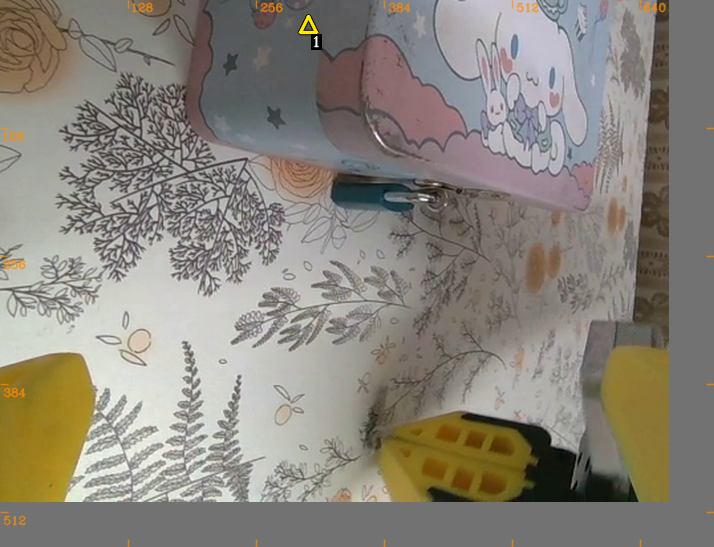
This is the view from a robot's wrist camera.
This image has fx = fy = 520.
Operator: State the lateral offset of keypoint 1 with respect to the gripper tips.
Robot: 9mm to the left
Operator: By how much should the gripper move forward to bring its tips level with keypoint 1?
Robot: 62mm
